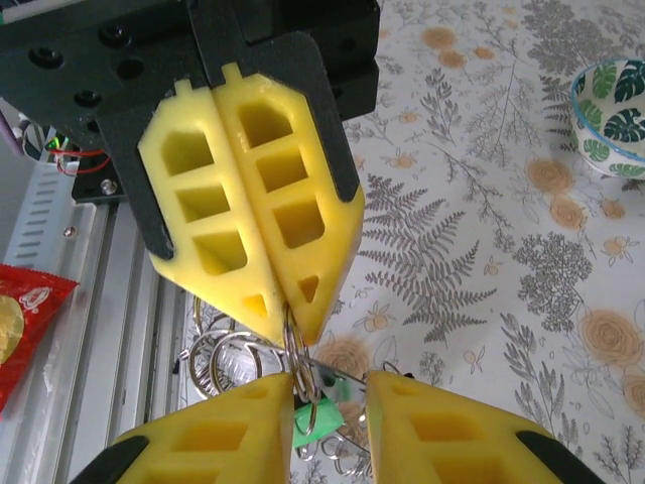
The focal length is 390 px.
1. Say which is more distant from the camera: pixel column 132, row 217 or pixel column 70, row 51.
pixel column 132, row 217
2. Pixel column 622, row 82 — depth?
35.1 centimetres
3. Guess how far pixel column 253, row 411 is from the lens.
7.1 centimetres
4. Which of the two, pixel column 313, row 58 or pixel column 602, row 346, is further from the camera?
pixel column 602, row 346
5. In three-dimensional space, how far apart are pixel column 253, row 411 and pixel column 132, row 217?
31.9 centimetres
6. depth of pixel column 23, row 215
34.7 centimetres
